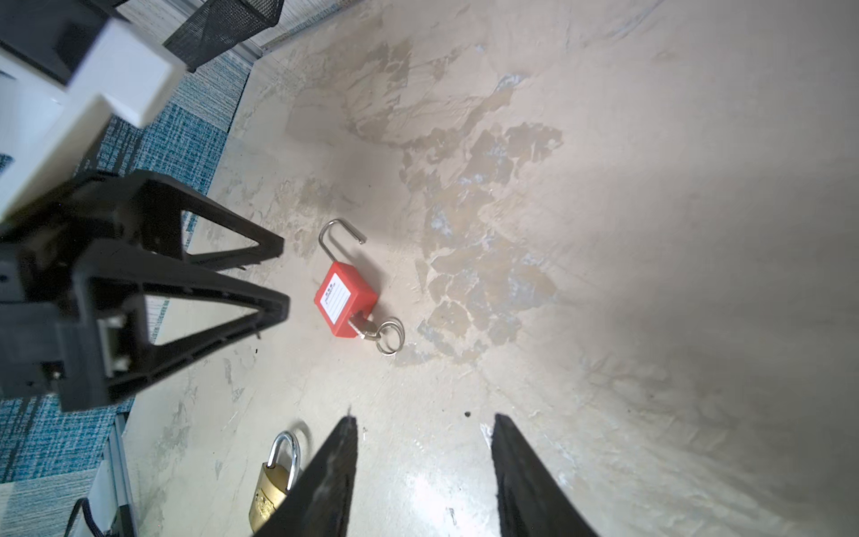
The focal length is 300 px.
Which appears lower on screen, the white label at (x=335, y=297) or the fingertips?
the fingertips

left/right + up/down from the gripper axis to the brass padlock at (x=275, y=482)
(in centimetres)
11.5 centimetres to the left and 16.2 centimetres down

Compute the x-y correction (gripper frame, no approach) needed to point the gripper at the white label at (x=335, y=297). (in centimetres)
6.6 centimetres to the left and 3.9 centimetres down

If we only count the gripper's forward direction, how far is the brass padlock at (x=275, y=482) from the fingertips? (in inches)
about 3.1 inches

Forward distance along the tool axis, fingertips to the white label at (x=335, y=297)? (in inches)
about 5.4 inches

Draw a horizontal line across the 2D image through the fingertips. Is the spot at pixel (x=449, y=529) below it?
yes

